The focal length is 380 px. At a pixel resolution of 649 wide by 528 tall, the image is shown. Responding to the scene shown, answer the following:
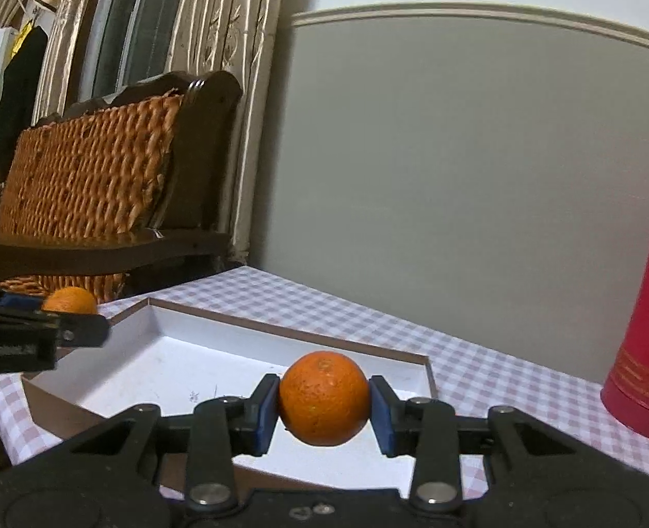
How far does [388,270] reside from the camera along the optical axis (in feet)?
2.194

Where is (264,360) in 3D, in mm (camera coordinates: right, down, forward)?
(-66, 105, 411)

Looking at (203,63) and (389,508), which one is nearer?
(389,508)

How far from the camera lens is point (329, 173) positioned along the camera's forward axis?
71.4cm

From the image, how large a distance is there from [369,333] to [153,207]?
1.527ft

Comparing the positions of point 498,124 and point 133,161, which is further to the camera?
point 133,161

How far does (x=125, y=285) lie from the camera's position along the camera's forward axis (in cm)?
65.9

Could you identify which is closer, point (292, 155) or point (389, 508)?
point (389, 508)

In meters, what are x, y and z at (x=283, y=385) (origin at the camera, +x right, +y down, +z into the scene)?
(-0.014, 0.042, 0.128)

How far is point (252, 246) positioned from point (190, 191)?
193 millimetres

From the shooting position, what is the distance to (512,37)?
1.623ft

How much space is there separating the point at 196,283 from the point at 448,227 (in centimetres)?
43.3

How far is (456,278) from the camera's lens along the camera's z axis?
602 millimetres

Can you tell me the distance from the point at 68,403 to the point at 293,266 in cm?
58.9

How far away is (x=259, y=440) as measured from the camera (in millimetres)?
92

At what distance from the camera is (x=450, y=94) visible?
570 millimetres

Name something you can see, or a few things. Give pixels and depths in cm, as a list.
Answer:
- chair (91, 190): 80.9 cm
- tablecloth (514, 380): 44.4 cm

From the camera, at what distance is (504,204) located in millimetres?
546
